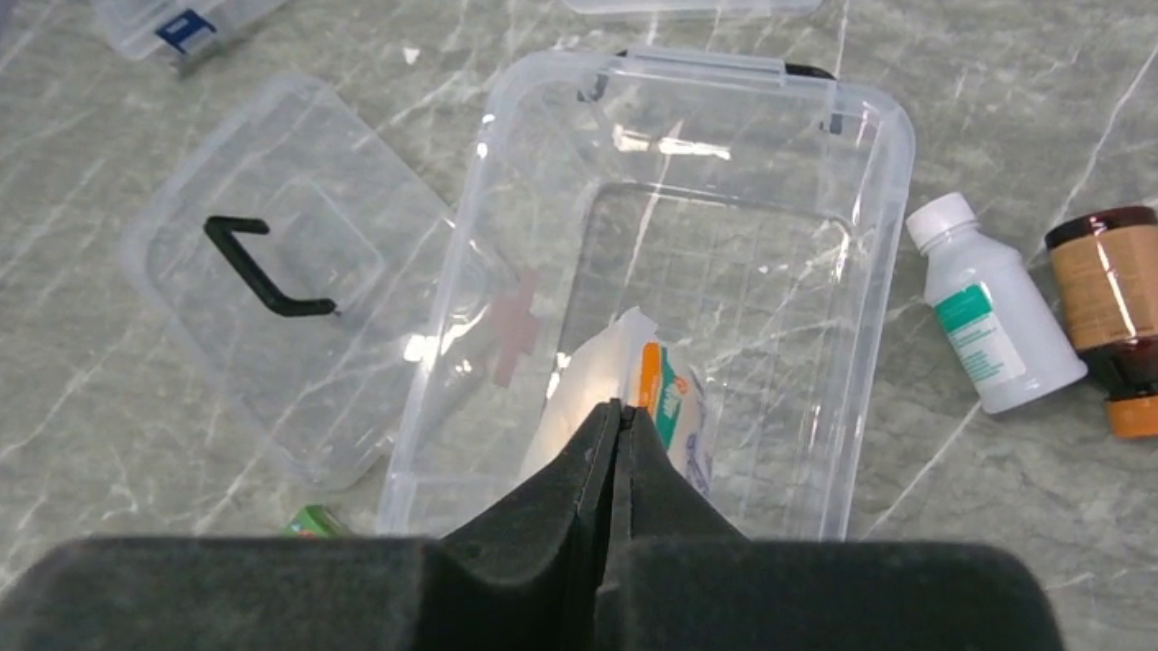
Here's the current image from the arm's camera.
Which way should the camera pan to bring the brown bottle at (1124, 317) to the centre of the view, left or right? -> Right.
If the white bottle at (1009, 341) were pushed sideways toward the image's middle, would it go left or right? -> Left.
